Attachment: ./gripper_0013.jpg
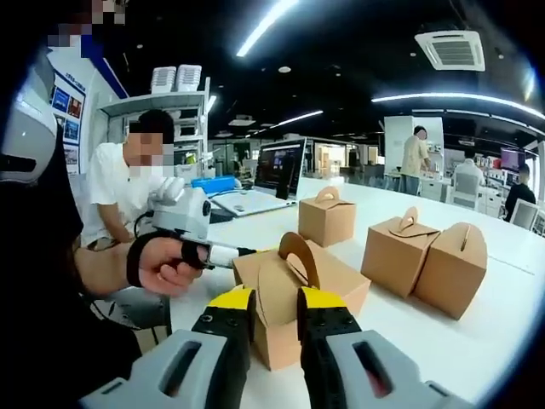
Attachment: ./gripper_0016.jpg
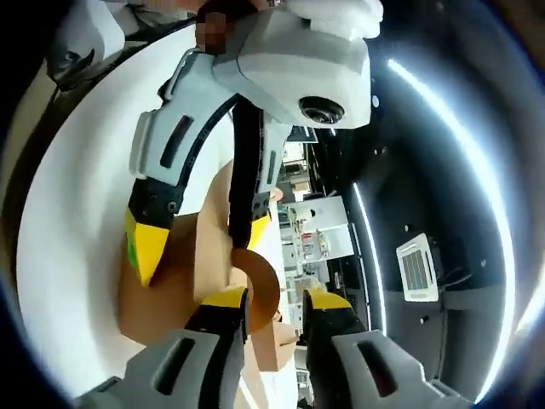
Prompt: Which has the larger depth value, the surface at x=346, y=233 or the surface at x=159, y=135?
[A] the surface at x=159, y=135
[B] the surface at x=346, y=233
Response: B

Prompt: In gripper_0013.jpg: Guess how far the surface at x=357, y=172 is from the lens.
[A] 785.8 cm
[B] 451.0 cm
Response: B

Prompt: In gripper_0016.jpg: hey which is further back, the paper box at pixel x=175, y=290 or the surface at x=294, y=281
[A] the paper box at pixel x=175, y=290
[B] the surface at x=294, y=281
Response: B

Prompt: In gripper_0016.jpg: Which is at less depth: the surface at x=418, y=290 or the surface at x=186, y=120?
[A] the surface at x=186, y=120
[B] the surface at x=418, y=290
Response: A

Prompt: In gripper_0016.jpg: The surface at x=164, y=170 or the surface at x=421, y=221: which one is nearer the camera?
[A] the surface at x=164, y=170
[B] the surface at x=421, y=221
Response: A

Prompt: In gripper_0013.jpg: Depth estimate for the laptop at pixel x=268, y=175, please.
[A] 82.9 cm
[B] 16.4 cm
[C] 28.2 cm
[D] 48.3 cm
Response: A

